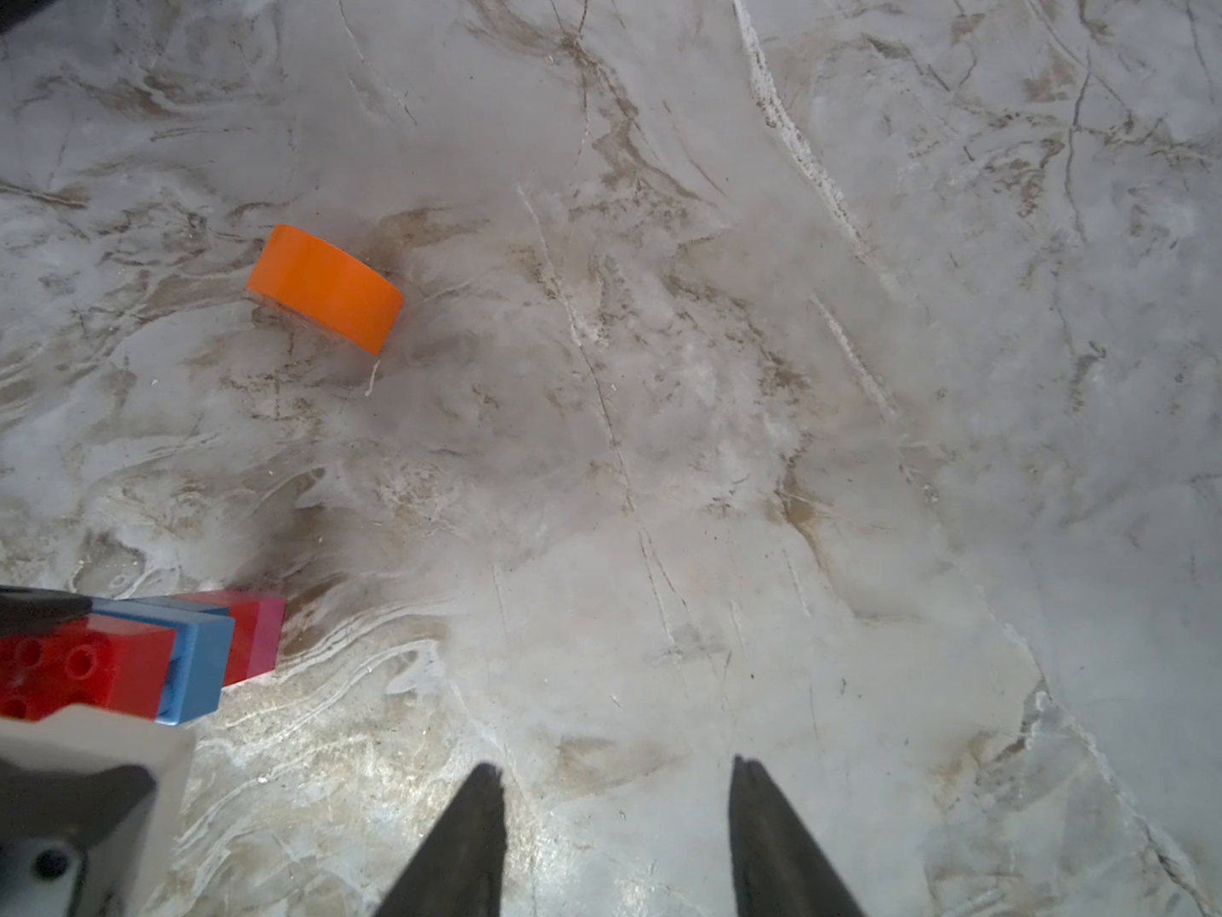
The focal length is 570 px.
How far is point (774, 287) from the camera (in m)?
0.286
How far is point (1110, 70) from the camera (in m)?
0.296
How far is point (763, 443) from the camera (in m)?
0.277
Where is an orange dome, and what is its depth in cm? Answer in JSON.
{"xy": [329, 290], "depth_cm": 25.7}
